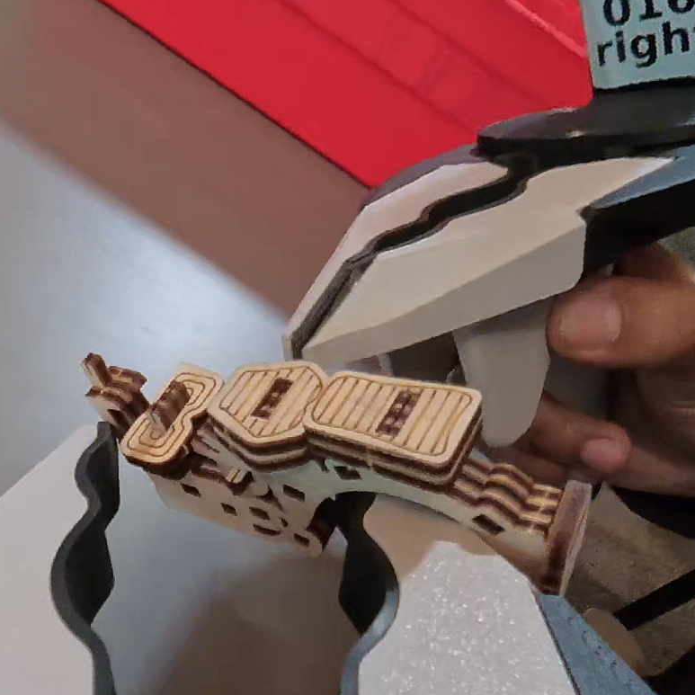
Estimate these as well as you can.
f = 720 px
Prompt: Given the spot at pixel (280, 107) and the spot at pixel (618, 447), return the one closer to the camera.
Response: The spot at pixel (618, 447).

Prompt: How much distance separates the camera from the spot at pixel (603, 423)?
Response: 0.225m.

Prompt: What distance is the spot at pixel (170, 387) from the camera at?
Response: 0.132m.

Prompt: Where along the depth axis is the spot at pixel (268, 129), counting from the camera?
Response: 0.404m.

Prompt: Length of the straight line joining the spot at pixel (603, 423) and the spot at pixel (429, 611)?
Response: 0.153m.

Prompt: How far into the scene is the spot at pixel (429, 611), counting from the camera?
Response: 0.087m.

Prompt: what depth is the spot at pixel (529, 162) at
Response: 0.225m.

